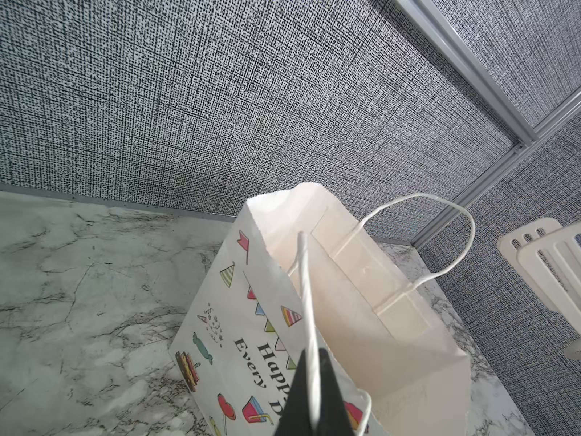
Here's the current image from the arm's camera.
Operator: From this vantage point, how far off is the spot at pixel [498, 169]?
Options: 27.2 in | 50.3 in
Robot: 27.2 in
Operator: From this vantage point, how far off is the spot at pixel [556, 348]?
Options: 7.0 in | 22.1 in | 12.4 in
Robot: 22.1 in
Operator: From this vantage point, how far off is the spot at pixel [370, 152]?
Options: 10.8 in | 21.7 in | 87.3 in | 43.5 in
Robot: 21.7 in
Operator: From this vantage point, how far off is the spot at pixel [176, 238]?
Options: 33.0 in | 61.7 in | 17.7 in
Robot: 17.7 in
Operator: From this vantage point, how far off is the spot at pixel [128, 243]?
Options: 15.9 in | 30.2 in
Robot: 15.9 in
